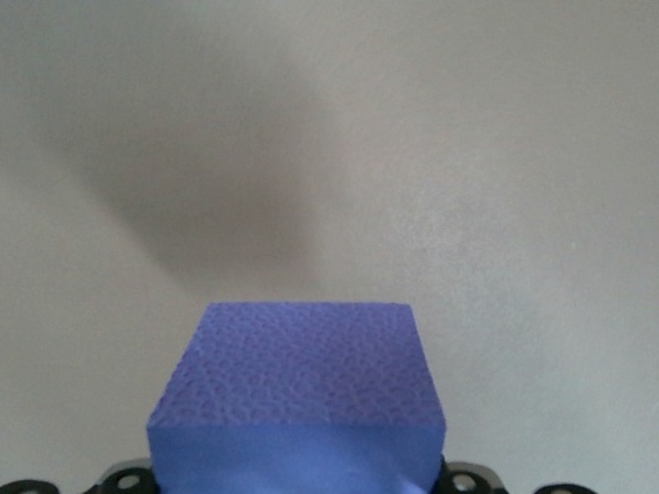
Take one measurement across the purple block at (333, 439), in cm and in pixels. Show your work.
Physical span ≈ 6.0 cm
Endpoints: (150, 439), (443, 439)
Span in pixels = 443 - 150 = 293 px
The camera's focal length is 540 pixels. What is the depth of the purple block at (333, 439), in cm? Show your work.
Distance from the camera = focal length * physical span / span in pixels = 540 * 6.0 / 293 = 11.1 cm
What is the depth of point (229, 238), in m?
0.242
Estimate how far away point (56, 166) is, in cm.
22.8
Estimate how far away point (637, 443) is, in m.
0.293
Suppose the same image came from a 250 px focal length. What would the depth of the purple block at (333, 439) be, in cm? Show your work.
Distance from the camera = focal length * physical span / span in pixels = 250 * 6.0 / 293 = 5.1 cm
